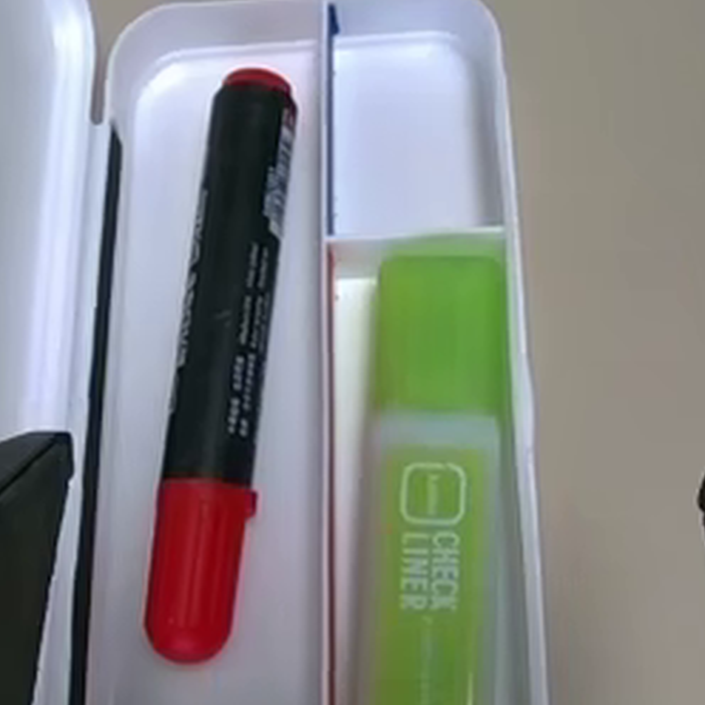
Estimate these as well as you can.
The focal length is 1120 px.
**Question:** What distance separates the red marker at [208, 373] from the camera, in mm? Leave out the unit.
**Answer:** 216

**Question:** open gripper how much for the red marker at [208, 373], in mm? Leave out the unit.
**Answer:** 17

**Question:** What length does the red marker at [208, 373] have, in mm? Leave out the unit.
**Answer:** 123

**Question:** what is distance between the red marker at [208, 373] and the light green highlighter at [427, 533]
Report lengths in mm. Leave out the unit.
**Answer:** 52

**Question:** How far off is the light green highlighter at [427, 533] from whoever took this picture, in mm? Leave out the unit.
**Answer:** 204

